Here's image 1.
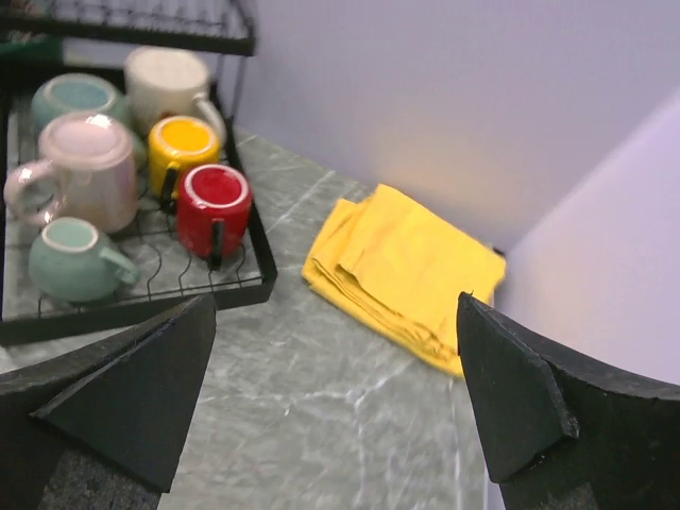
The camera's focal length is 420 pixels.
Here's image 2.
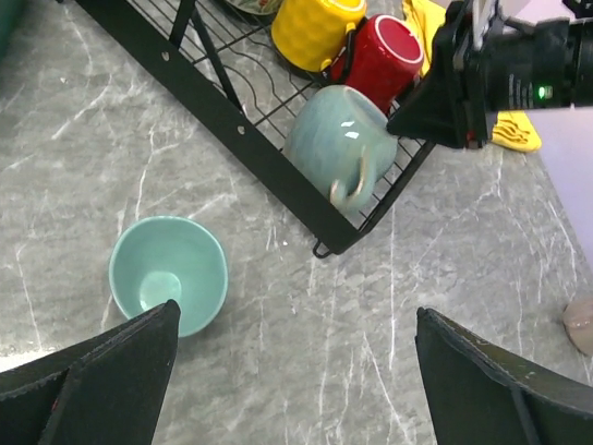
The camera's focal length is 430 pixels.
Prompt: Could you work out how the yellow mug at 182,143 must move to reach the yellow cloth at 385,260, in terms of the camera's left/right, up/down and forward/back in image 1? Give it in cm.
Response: right 26.1 cm / down 14.8 cm / forward 10.7 cm

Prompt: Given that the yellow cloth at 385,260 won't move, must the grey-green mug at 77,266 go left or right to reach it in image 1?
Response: right

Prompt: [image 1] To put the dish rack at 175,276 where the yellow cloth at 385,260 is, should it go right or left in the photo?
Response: right

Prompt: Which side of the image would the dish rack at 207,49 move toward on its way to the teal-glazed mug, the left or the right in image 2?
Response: right

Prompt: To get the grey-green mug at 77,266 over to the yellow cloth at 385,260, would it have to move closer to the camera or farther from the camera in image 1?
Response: farther

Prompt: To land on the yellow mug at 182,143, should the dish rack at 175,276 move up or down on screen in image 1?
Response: up

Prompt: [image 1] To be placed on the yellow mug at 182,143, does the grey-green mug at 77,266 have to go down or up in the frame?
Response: up

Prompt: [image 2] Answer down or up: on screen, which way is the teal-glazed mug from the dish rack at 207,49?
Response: down

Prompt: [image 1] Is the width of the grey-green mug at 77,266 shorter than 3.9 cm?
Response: no

